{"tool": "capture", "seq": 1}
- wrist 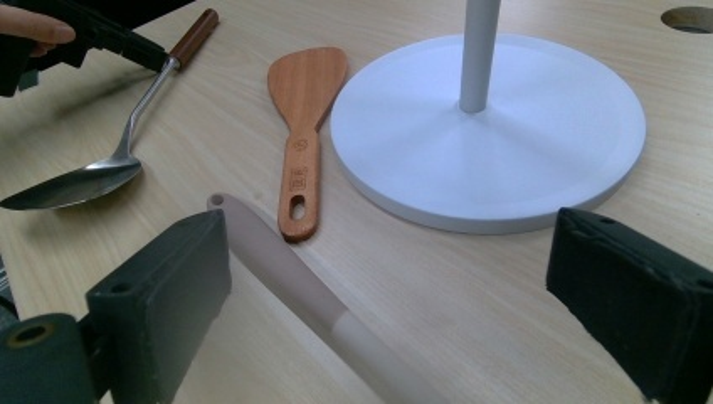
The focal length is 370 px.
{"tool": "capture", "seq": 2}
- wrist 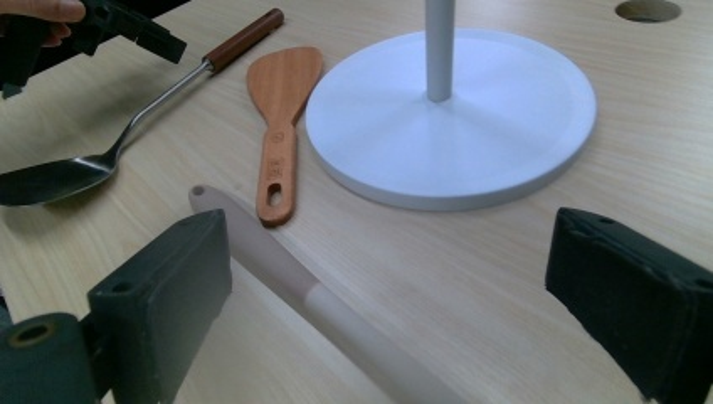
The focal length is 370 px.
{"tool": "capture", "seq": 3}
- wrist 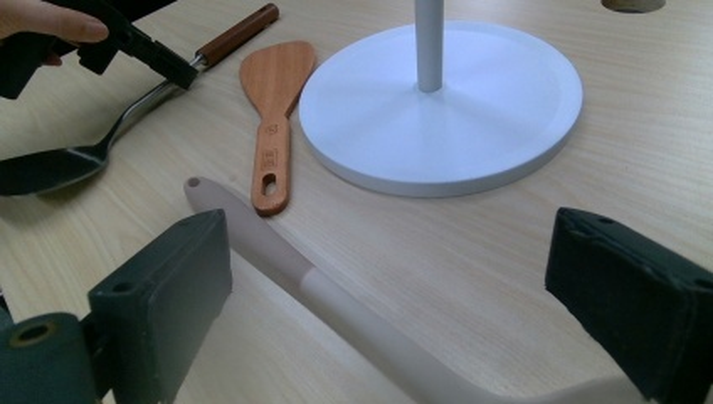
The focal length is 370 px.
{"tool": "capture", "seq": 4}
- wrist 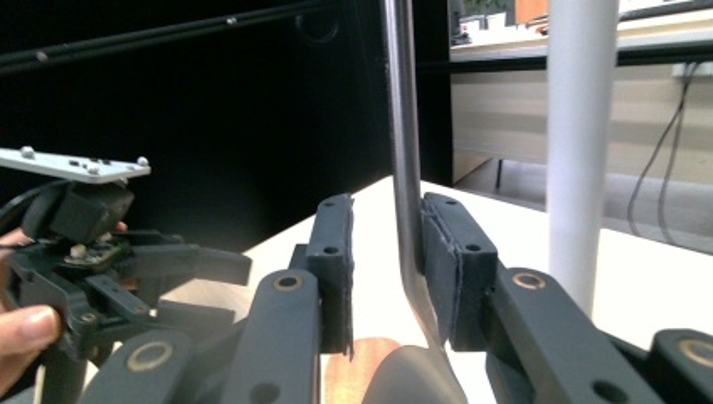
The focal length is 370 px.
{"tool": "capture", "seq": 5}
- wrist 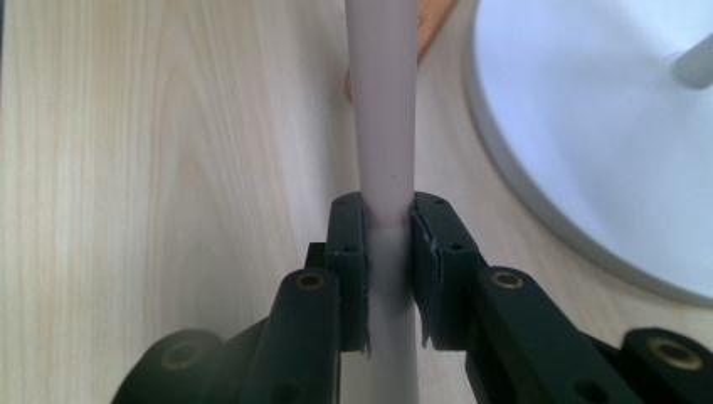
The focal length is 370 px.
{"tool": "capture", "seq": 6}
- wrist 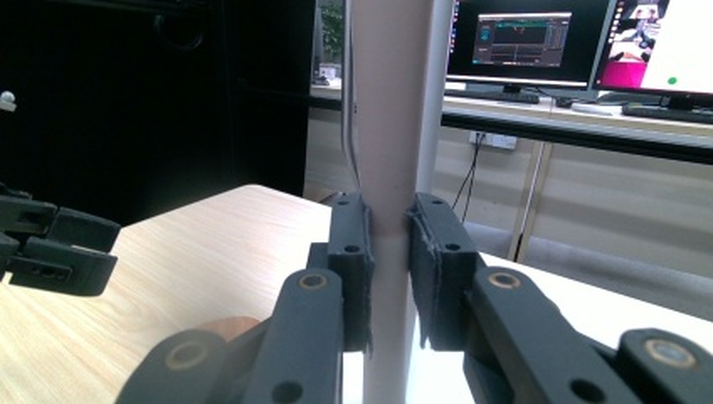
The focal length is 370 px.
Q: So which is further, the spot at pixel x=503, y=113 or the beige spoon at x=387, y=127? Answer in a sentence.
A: The spot at pixel x=503, y=113 is more distant.
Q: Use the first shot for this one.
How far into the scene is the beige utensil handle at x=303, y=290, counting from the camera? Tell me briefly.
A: Roughly 19.4 cm.
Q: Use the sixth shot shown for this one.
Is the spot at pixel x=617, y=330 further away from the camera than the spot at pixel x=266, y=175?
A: No.
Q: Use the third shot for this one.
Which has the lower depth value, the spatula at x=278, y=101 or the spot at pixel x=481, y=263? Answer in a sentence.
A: It looks like the spot at pixel x=481, y=263 is nearer.
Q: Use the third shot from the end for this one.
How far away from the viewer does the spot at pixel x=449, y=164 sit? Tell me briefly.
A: 142.9 cm, roughly.
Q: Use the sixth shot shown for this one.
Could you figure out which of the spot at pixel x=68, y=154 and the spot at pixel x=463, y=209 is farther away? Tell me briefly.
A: The spot at pixel x=463, y=209, I'd say.
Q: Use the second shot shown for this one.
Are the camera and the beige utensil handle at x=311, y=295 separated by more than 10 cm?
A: Yes.
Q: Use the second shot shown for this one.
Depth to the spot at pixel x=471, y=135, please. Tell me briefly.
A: 23.7 cm, roughly.
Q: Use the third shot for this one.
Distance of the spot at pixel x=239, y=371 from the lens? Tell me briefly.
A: Roughly 17.1 cm from the viewpoint.
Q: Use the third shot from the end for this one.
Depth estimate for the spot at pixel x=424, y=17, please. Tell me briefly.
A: Roughly 122.5 cm from the viewpoint.
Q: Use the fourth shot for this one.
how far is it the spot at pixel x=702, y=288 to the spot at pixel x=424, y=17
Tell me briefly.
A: Straight line: 114.3 cm.
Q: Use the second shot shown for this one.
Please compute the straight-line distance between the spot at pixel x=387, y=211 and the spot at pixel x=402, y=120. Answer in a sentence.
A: That's roughly 7.5 cm.
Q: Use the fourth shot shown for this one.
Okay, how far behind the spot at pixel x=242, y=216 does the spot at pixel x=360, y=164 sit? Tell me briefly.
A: 29.1 cm behind.
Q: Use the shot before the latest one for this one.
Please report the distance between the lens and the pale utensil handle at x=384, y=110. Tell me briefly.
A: Close to 8.3 cm.
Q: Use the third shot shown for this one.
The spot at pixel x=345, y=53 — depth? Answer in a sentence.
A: I'd say 32.8 cm.
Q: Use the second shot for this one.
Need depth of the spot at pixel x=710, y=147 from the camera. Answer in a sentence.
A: That's 21.2 cm.
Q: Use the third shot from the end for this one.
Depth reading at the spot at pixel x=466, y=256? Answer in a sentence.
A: It's about 7.4 cm away.
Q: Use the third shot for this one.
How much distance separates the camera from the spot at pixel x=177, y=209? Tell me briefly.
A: 24.8 cm, roughly.
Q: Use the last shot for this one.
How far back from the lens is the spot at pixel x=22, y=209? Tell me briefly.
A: Approximately 22.9 cm.
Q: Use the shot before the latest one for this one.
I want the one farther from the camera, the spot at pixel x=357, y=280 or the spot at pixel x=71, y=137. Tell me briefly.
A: Looks like the spot at pixel x=71, y=137.
